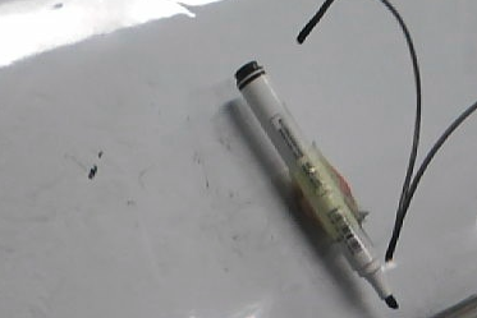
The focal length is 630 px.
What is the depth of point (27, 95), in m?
0.278
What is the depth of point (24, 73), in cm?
28.0
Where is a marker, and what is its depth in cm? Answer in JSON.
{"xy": [338, 213], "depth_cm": 29.8}
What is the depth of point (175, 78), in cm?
30.6
